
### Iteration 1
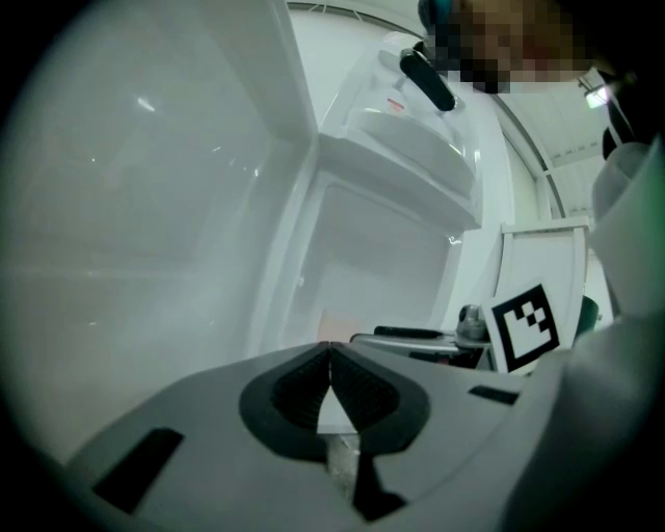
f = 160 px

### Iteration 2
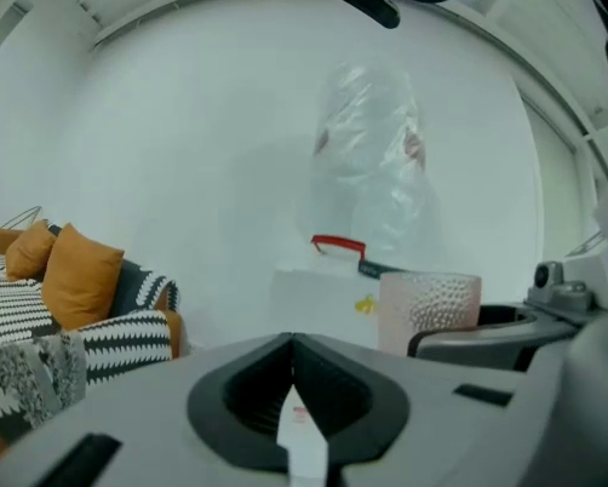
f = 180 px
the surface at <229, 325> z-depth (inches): 20.6
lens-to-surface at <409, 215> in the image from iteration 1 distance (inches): 8.5
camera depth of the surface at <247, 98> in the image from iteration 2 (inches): 22.7
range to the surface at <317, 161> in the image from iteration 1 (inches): 6.8
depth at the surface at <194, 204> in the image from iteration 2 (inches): 21.9
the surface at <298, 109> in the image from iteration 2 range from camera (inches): 22.2
